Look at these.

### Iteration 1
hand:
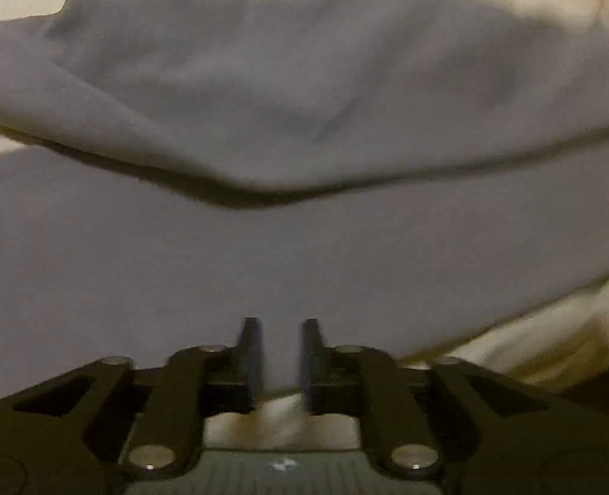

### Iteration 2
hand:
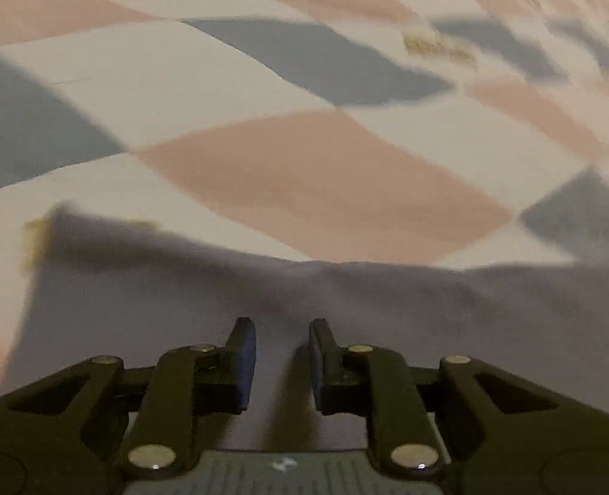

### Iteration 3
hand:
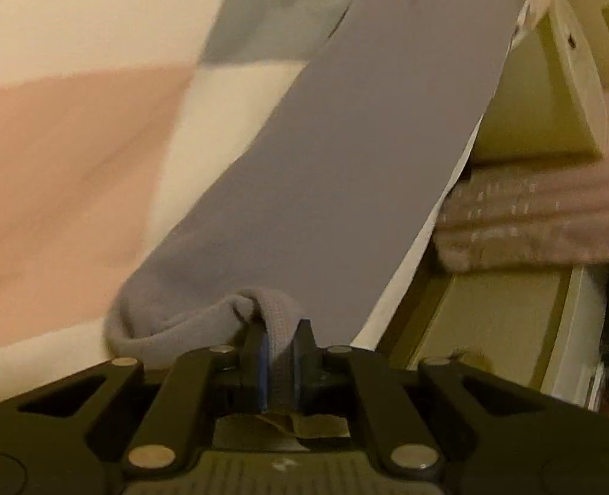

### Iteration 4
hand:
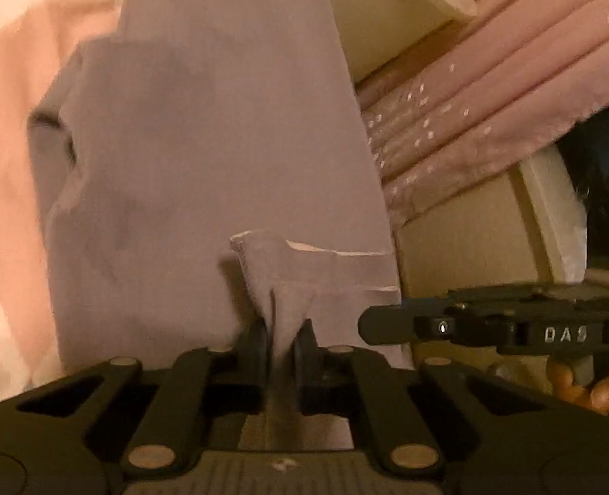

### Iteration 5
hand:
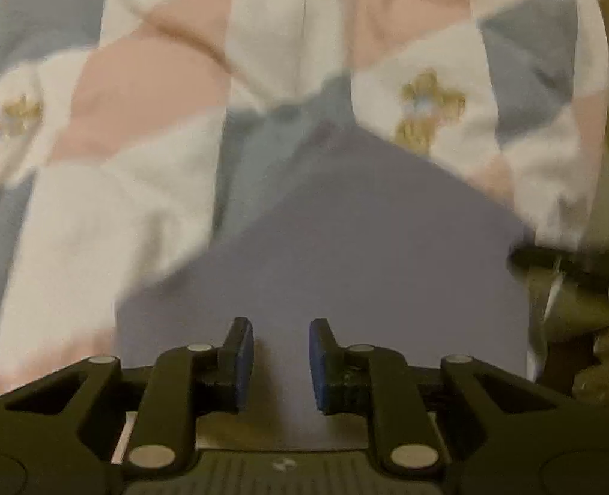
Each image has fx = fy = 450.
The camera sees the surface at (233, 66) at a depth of 0.312m.
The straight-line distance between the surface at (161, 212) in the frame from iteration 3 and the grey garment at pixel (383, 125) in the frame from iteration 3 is 0.178m.
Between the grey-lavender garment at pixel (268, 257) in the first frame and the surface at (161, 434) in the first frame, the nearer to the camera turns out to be the surface at (161, 434) in the first frame.
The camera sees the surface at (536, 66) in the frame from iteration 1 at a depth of 0.280m.
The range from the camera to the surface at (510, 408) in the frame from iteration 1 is 0.079m.
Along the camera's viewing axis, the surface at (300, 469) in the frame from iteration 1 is 0.061m out.
